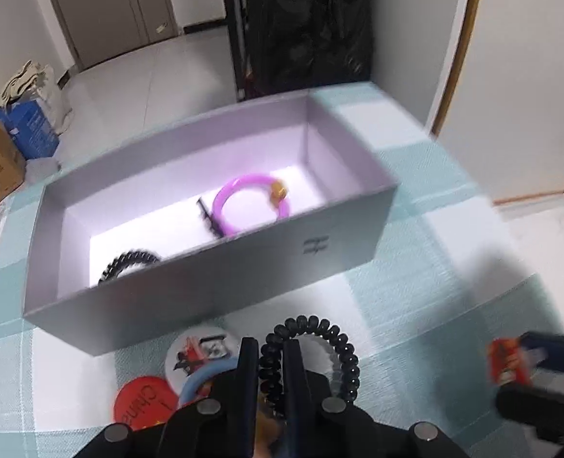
### Pick the nearer of pixel (x=239, y=407) and pixel (x=493, y=144).
Pixel (x=239, y=407).

### Pick the nearer of pixel (x=474, y=126) and pixel (x=84, y=209).
Pixel (x=84, y=209).

### Pick the nearer of pixel (x=360, y=55) and pixel (x=73, y=243).
Pixel (x=73, y=243).

### What's the depth of pixel (x=319, y=174) in this frame, in cm? Roughly is fine.
~21 cm.

